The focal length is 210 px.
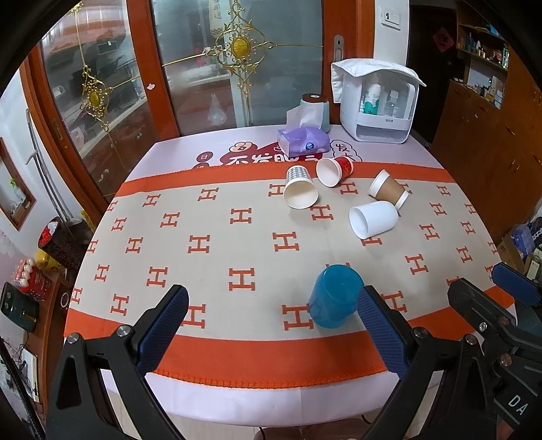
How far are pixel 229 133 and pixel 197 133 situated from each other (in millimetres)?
179

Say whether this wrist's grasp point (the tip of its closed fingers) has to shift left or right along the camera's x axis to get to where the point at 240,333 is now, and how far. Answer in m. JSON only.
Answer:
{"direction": "left", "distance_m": 0.047}

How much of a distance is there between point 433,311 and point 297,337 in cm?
26.3

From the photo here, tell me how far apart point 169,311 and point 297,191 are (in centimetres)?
38.5

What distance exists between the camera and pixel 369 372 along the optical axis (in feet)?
0.78

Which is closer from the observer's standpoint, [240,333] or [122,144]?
[240,333]

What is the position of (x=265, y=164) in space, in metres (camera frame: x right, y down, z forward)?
(-0.012, -0.185, 0.571)

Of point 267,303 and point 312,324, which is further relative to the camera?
point 267,303

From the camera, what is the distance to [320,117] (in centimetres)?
54.8

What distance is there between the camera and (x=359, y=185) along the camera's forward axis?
1.625ft

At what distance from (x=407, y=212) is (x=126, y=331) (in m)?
0.55

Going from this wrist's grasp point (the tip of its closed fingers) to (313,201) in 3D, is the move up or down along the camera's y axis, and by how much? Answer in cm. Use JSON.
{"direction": "up", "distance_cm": 9.6}

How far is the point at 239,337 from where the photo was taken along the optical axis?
29.3cm

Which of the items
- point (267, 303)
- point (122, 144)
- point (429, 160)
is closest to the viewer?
point (267, 303)

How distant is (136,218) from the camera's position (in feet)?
1.55

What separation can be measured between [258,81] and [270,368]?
86.7 centimetres

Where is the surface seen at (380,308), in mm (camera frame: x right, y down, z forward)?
(53, 38, 84)

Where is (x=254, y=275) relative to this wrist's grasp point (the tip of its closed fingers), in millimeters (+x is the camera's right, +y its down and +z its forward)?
(-27, 46, 231)

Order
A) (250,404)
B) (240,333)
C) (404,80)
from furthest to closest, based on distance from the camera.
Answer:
(404,80) > (240,333) > (250,404)

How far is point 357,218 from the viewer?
1.301 ft

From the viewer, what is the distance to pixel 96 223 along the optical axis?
42.31 inches

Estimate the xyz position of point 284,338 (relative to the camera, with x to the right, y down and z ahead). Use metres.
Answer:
(0.023, 0.167, 0.289)

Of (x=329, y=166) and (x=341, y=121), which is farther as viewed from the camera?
(x=341, y=121)

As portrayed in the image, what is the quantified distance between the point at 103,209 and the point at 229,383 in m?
1.40

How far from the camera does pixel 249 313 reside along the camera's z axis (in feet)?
1.04

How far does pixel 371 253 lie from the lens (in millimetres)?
372

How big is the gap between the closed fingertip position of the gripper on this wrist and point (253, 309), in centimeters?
21.7
